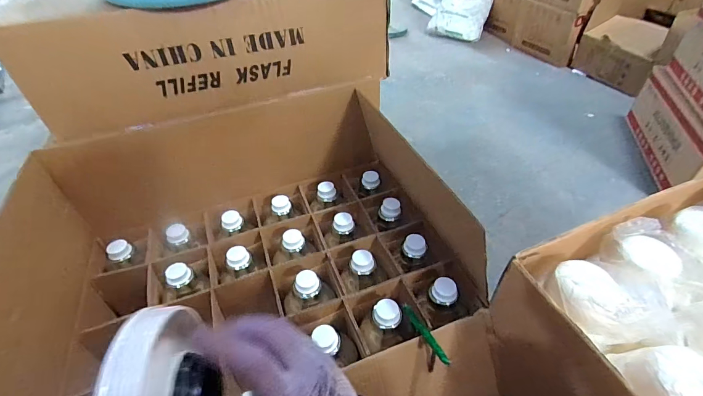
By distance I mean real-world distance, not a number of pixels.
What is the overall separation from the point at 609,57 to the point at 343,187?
4.578 ft

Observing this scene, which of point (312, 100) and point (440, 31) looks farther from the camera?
point (440, 31)

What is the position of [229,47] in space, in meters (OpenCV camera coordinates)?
(-0.206, -0.253, 0.606)

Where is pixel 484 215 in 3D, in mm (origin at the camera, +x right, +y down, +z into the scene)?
(535, 71, 1452)

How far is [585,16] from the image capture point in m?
1.442

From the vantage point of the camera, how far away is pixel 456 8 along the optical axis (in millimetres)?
1849

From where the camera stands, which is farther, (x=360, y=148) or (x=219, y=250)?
(x=360, y=148)

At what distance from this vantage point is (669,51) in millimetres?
1170

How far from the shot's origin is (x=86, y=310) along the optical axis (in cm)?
65.6

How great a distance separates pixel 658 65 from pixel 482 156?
2.154ft

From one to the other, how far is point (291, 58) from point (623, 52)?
1438 millimetres

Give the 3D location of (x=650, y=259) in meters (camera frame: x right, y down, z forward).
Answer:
(0.442, 0.091, 0.531)

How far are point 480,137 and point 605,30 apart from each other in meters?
0.634

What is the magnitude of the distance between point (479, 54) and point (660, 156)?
0.971m

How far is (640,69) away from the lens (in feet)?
4.495

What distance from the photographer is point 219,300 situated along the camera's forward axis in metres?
0.692

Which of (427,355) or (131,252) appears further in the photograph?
(131,252)

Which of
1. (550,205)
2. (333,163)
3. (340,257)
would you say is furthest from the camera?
(550,205)

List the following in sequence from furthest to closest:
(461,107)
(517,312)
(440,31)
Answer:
(440,31) > (461,107) > (517,312)

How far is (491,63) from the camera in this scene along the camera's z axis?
1939 millimetres

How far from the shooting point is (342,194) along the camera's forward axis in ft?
3.083

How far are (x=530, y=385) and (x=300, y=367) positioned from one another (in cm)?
47.8

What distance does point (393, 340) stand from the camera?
628 millimetres
